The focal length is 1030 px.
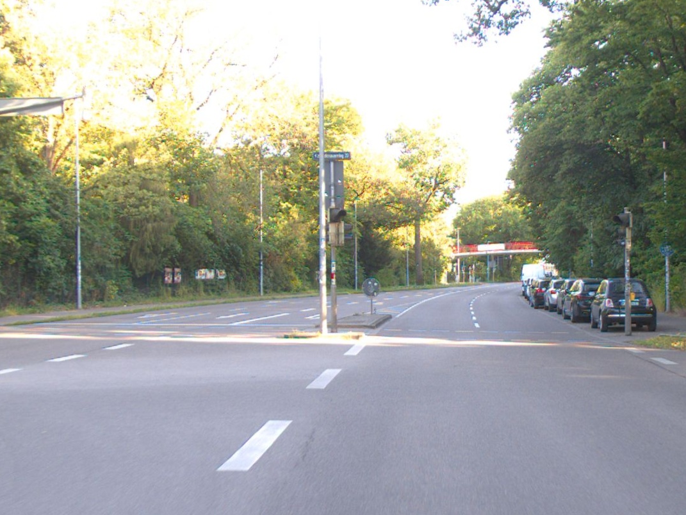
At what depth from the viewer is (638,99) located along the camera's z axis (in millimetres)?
34658

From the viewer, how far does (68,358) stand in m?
19.0

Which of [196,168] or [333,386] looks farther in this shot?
[196,168]

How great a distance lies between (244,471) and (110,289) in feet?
141

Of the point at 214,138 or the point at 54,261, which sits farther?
the point at 214,138

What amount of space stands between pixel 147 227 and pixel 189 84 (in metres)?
18.1

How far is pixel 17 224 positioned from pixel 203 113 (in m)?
27.0

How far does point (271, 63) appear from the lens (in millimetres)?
67506

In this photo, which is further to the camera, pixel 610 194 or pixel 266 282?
pixel 266 282

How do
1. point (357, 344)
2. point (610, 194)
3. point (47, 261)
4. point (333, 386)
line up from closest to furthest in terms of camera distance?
point (333, 386)
point (357, 344)
point (47, 261)
point (610, 194)

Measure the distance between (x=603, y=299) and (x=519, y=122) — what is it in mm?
22648

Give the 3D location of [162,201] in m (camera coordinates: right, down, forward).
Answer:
(-9.02, -2.67, 53.28)

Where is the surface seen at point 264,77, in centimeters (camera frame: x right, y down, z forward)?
(-495, -1103, 6760)

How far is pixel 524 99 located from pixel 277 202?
29414 mm

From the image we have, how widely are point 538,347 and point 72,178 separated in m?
29.5

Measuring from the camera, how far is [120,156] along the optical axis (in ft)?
177

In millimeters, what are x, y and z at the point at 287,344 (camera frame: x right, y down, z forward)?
(-1171, 1775, 22482)

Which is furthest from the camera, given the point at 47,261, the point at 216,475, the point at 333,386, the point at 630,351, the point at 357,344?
the point at 47,261

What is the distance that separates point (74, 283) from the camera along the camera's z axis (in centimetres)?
4645

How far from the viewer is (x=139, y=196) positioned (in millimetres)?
48798

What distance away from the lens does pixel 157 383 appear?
14.9 m

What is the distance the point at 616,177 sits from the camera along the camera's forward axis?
52646 millimetres

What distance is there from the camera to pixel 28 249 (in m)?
40.7
